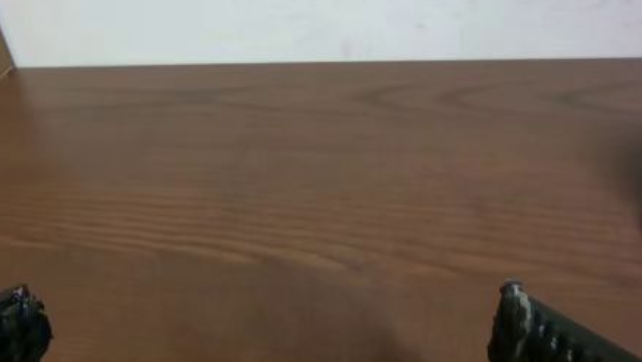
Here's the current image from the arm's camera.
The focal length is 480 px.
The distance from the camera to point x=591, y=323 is 288 millimetres.
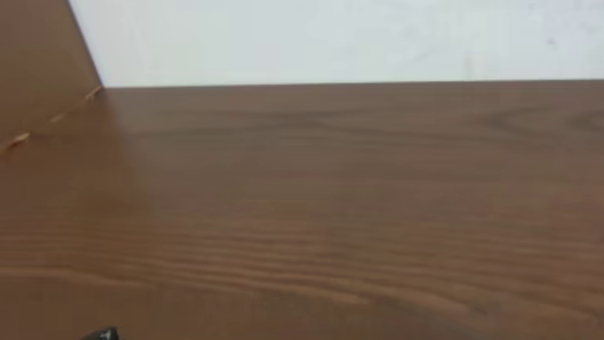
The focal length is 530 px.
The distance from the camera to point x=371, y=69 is 609 millimetres.
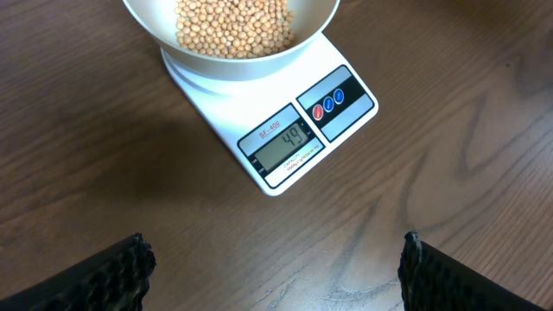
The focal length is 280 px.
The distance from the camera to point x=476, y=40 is 355 millimetres.
